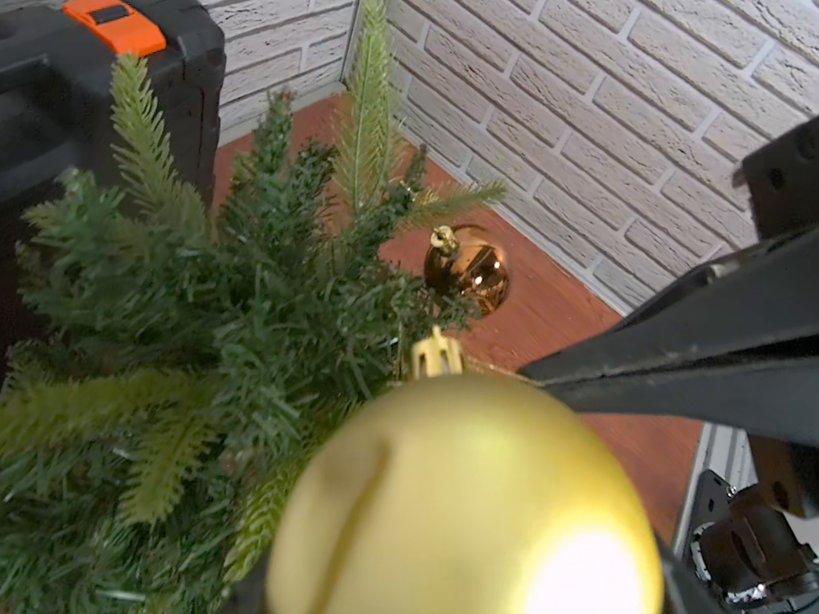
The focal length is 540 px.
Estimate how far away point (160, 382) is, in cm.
19.2
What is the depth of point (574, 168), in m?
0.82
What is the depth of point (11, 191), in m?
0.31
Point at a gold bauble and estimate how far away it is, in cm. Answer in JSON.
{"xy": [466, 570], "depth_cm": 6.4}
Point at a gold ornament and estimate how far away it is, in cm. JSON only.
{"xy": [466, 268], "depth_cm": 26.8}
